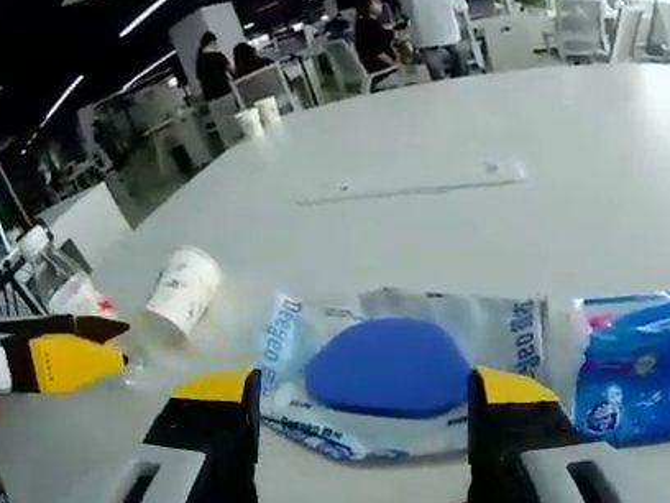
Compared with pixel (x=450, y=477), the counter at (x=588, y=201) is farther from the lens by 0.122 m.
Checking pixel (x=531, y=138) against pixel (x=462, y=106), the one with less depth is pixel (x=531, y=138).
The depth of pixel (x=130, y=125) is 4.438 m.
The long white strip at (x=416, y=181) lies at roughly 0.420 m from the camera.
Of the cup at (x=183, y=295) and the bottle at (x=69, y=299), the lower depth value goes to the bottle.
In this image, the depth of pixel (x=234, y=189) is roughly 0.634 m.
The vector from the counter at (x=588, y=201) to the cup at (x=183, y=295) has a length of 0.407 m.
